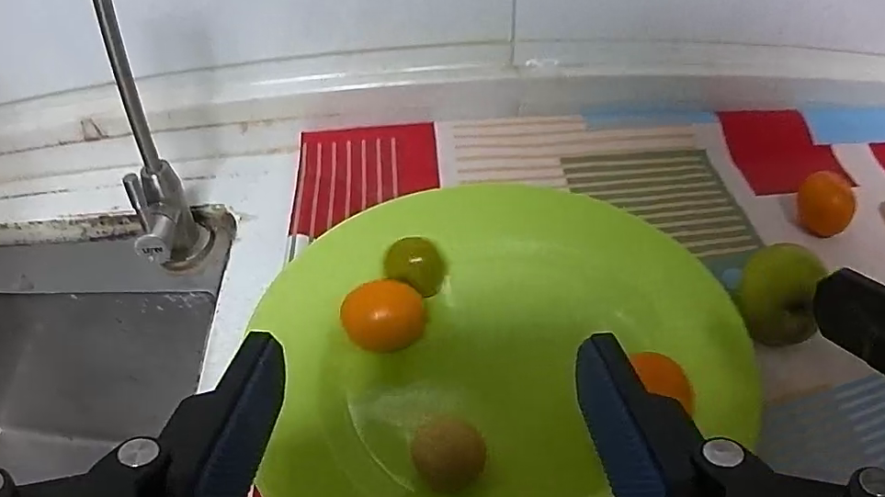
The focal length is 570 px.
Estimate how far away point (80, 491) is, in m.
0.06
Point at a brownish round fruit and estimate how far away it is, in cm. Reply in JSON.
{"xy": [448, 454], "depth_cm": 18.1}
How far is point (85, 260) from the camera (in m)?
0.32
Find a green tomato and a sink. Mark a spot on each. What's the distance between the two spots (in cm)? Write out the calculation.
Green tomato: at (414, 264), depth ≈ 25.9 cm
Sink: at (5, 355), depth ≈ 26.4 cm
Gap in the image plane ≈ 26.0 cm
Depth gap = 26.4 - 25.9 = 0.5 cm
Total distance = √(gap in the image plane² + depth gap²) = √(26.0² + 0.5²) = 26.0 cm
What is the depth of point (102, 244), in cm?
32.8
